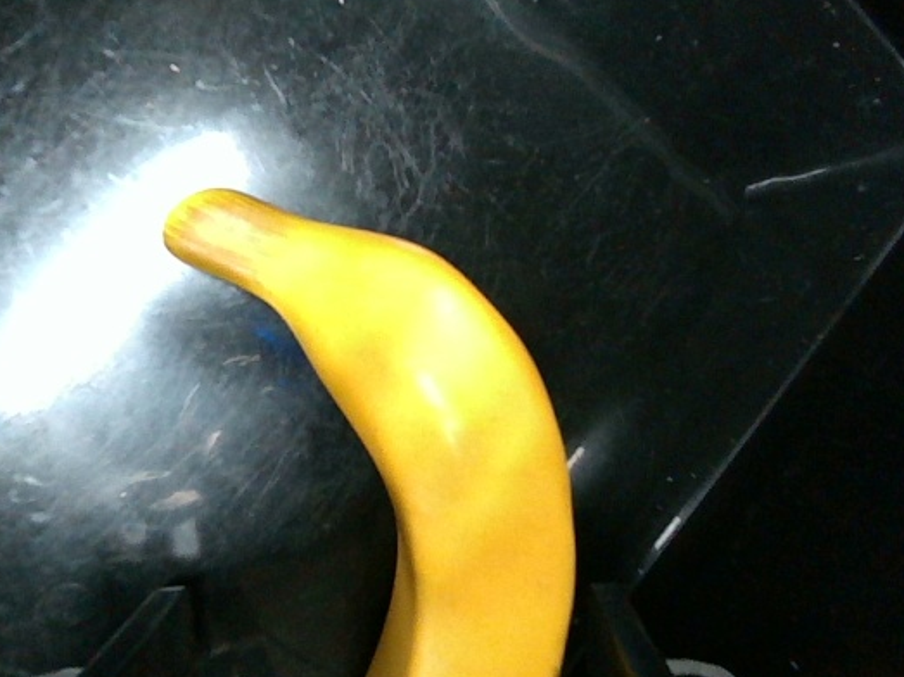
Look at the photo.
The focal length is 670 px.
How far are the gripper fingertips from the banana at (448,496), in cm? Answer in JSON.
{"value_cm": 5.7}
